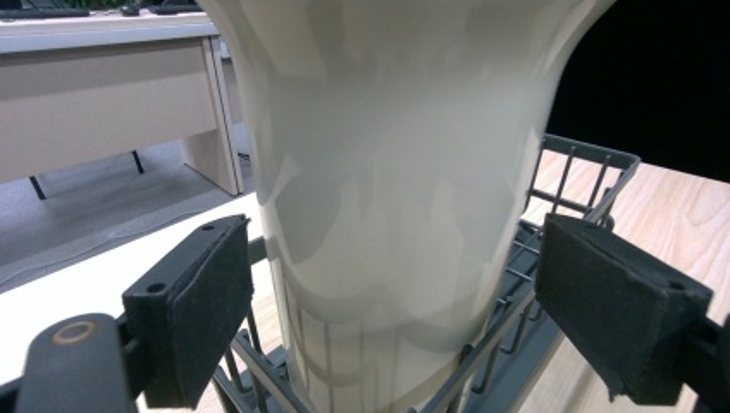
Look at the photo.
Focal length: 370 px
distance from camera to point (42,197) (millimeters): 1732
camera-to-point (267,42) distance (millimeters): 69
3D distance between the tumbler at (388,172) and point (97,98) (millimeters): 1494
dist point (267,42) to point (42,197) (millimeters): 2231
